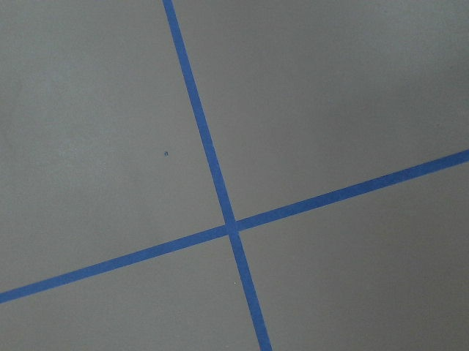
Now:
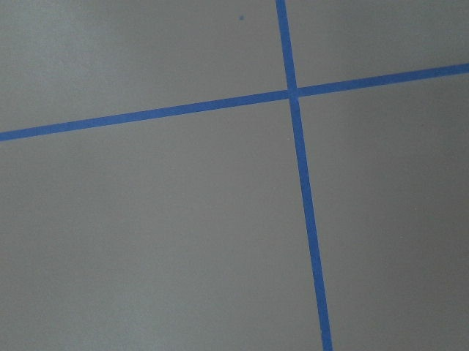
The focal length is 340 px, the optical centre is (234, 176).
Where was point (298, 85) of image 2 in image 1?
[236, 218]
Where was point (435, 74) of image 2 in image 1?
[389, 183]
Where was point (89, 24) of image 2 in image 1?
[14, 185]
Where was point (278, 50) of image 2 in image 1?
[209, 182]
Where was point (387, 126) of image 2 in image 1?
[346, 252]
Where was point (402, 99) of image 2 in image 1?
[357, 217]
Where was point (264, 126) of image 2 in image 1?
[205, 271]
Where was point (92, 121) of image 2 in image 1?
[22, 290]
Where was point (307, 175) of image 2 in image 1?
[263, 323]
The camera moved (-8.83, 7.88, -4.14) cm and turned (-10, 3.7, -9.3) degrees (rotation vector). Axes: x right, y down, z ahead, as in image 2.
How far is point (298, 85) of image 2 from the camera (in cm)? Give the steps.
Match in image 1: (236, 218)
Lens distortion: small
Without the rotation = (236, 218) rotated by (10, -3.7, 9.3) degrees = (212, 157)
Parallax in x = 212 - 298 = -86 px
Pixels from centre = 212 - 234 = -22 px
Depth = (focal length × move right - pixels from centre × move ahead) / parallax = (340 × (-8.83) - (-22) × (-4.14)) / (-86) = (-3002.2 - 91.08) / (-86) = -3093.28 / (-86) = 36.0 cm
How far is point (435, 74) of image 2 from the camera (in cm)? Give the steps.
Match in image 1: (389, 183)
Lens distortion: small
Without the rotation = (389, 183) rotated by (10, -3.7, 9.3) degrees = (366, 147)
Parallax in y = 147 - 74 = 73 px
Pixels from centre = 147 - 176 = -29 px
Depth = (focal length × move down - pixels from centre × move ahead) / parallax = (340 × 7.88 - (-29) × (-4.14)) / 73 = (2679.2 - 120.06) / 73 = 2559.14 / 73 = 35.1 cm
